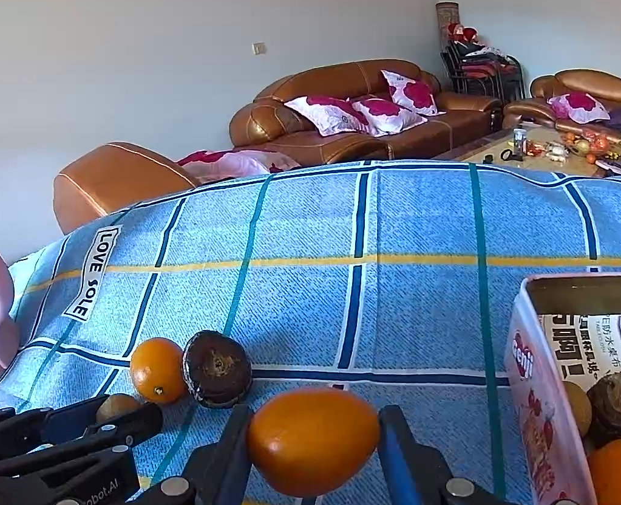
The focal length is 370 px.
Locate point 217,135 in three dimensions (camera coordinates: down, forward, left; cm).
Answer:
(-79.1, 233.8, 60.8)

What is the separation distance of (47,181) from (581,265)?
2264 millimetres

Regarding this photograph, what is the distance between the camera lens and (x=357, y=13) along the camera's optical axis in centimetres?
277.3

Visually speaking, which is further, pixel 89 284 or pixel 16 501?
pixel 89 284

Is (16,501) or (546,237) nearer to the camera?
(16,501)

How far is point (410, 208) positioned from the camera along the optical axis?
240 mm

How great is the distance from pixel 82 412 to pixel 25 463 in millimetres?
74

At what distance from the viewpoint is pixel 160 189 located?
95.8 centimetres

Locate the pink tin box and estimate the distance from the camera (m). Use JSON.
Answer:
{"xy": [528, 386], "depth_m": 0.130}

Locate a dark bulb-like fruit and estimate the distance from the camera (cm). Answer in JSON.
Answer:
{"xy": [620, 409], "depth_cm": 10.4}

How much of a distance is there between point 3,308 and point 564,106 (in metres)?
3.450

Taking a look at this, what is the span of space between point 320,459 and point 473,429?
9.1 cm

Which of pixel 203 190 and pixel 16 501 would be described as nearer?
pixel 16 501

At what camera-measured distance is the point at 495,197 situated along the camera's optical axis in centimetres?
22.5

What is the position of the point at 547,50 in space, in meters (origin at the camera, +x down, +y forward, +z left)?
(-2.177, 2.806, -2.321)

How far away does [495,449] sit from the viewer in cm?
13.0

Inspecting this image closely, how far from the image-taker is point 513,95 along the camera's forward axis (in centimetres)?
309.7

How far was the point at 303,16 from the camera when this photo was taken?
2.477m

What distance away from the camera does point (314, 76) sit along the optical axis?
2468 millimetres
